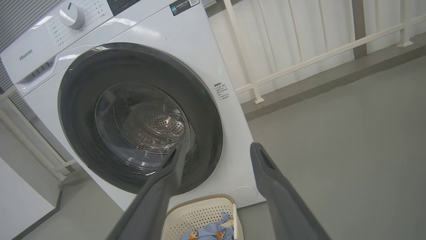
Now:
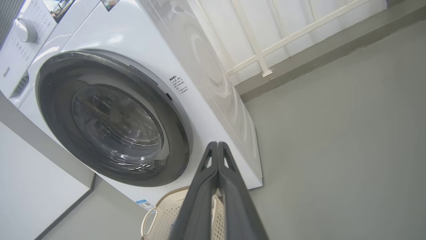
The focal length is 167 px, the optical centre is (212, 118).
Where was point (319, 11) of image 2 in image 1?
[305, 55]
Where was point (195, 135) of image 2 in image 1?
[225, 142]
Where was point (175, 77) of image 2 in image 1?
[220, 84]
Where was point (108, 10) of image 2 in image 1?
[174, 14]
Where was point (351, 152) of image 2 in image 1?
[348, 166]
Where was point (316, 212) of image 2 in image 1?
[329, 217]
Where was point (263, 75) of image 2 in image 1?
[255, 102]
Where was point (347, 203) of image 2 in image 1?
[355, 208]
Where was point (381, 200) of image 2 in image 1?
[381, 203]
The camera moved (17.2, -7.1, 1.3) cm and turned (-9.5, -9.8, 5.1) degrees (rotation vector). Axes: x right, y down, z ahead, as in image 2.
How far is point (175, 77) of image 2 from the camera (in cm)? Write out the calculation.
Same point in image 1: (220, 84)
Lens distortion: small
Without the rotation = (220, 84) rotated by (9.5, 9.8, -5.1) degrees = (246, 51)
Disparity in x = 246 - 175 = 71 px
Pixels from centre = 246 - 212 = 34 px
Depth = (focal length * move right - pixels from centre * move ahead) / disparity = (167 * 17.2 - 34 * 1.3) / 71 = (2872.4 - 44.2) / 71 = 2828.2 / 71 = 39.8 cm
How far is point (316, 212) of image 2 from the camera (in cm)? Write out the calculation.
Same point in image 1: (329, 217)
Lens distortion: too large to triangulate
Estimated depth: about 44.5 cm
